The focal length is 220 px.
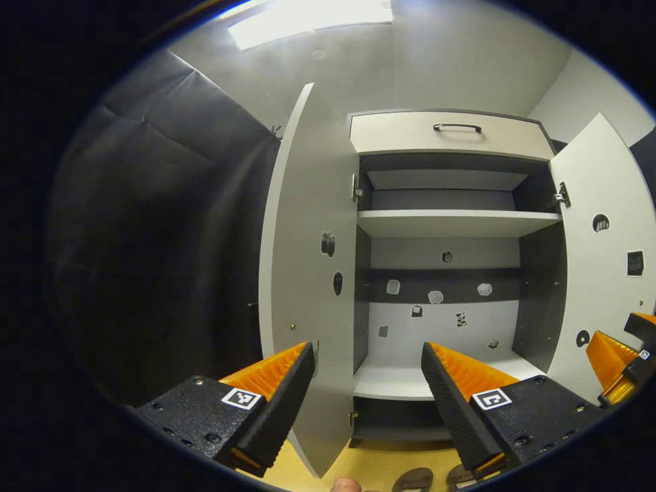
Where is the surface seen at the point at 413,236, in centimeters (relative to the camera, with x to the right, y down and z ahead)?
(23.9, -3.3, 58.2)

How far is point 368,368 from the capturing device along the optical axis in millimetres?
533

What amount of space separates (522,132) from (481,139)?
0.150 m

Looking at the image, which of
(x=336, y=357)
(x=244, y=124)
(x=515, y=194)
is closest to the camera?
(x=336, y=357)

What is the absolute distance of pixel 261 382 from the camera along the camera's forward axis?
9.4 cm

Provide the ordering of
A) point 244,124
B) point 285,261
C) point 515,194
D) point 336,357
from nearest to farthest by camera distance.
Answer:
point 285,261 → point 336,357 → point 515,194 → point 244,124

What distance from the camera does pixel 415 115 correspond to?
42.1cm

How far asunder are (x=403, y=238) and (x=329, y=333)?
0.417 meters

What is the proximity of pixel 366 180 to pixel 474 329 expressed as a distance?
0.606 metres

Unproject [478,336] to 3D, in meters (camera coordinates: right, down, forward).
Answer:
(0.441, 0.318, 0.492)

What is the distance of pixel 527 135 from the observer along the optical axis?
0.305 meters

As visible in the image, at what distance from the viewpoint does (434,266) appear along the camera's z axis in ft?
1.894

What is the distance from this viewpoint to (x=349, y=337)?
1.355 feet

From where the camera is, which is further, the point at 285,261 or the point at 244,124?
the point at 244,124

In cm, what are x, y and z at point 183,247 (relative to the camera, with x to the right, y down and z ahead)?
(-44.4, 0.2, 56.0)

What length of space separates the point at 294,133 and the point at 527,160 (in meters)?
0.515

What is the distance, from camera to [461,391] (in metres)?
0.068

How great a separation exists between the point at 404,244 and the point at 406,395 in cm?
47.1

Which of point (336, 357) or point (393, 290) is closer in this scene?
point (336, 357)

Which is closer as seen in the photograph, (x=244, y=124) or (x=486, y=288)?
(x=486, y=288)

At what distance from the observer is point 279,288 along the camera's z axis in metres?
0.207

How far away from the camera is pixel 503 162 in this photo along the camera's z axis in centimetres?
35.6

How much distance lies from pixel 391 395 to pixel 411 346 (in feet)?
0.745
